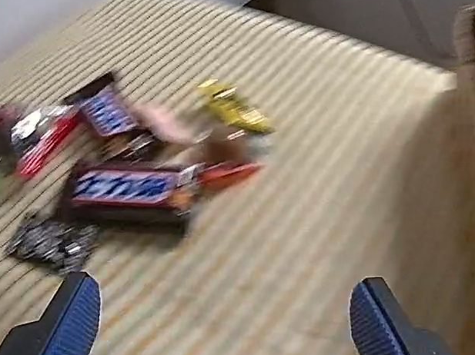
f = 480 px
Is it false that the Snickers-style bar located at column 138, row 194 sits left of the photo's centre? no
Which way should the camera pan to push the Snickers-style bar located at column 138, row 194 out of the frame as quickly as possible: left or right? right
